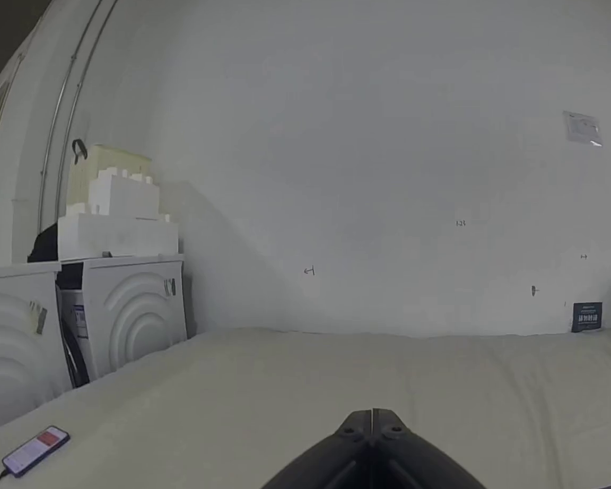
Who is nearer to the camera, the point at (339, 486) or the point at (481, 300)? point at (339, 486)
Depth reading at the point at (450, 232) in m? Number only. 1.144
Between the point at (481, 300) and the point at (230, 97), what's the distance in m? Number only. 1.574
